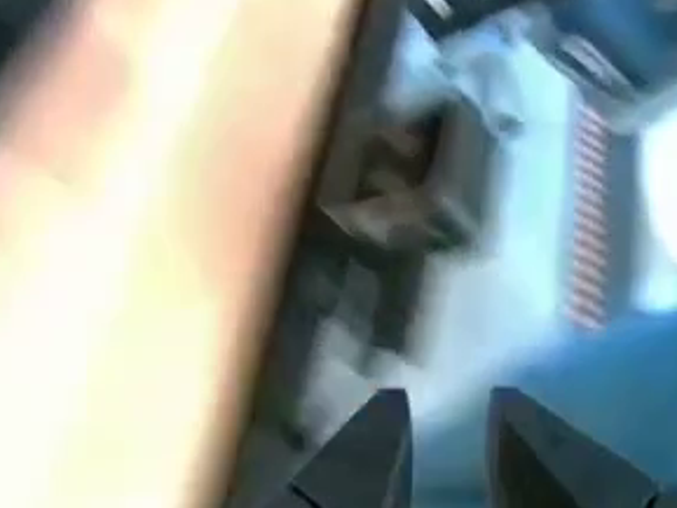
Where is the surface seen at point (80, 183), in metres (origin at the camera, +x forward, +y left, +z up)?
(0.196, 0.066, 0.018)

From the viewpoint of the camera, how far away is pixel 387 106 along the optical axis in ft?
1.009

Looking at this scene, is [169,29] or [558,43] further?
[558,43]

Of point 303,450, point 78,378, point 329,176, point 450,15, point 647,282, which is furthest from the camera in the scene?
point 647,282

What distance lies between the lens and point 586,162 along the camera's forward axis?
91.85 inches

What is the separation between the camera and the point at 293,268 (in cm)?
24.7

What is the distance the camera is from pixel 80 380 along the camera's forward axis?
18.3 centimetres

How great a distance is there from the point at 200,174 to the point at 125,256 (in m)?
0.040

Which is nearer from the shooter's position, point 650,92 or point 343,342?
point 343,342

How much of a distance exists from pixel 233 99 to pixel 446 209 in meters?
0.079

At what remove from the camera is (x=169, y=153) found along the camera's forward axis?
222 millimetres

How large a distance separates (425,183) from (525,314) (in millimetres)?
1744

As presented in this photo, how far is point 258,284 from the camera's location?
0.783 ft

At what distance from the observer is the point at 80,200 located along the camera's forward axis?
19.5 cm

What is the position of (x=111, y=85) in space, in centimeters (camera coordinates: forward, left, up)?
(21.1, 6.2, 4.6)

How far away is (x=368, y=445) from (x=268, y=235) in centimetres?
16.9

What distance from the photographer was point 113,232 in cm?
20.1

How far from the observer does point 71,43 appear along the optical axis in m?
0.203

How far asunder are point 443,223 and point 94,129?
101mm

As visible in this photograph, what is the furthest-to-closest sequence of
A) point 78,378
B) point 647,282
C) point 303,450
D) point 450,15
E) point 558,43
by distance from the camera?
point 647,282, point 558,43, point 450,15, point 303,450, point 78,378

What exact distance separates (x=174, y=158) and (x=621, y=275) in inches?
89.13

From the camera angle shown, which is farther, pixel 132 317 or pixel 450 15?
pixel 450 15

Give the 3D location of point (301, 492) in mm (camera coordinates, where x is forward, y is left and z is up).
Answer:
(71, 4, -23)
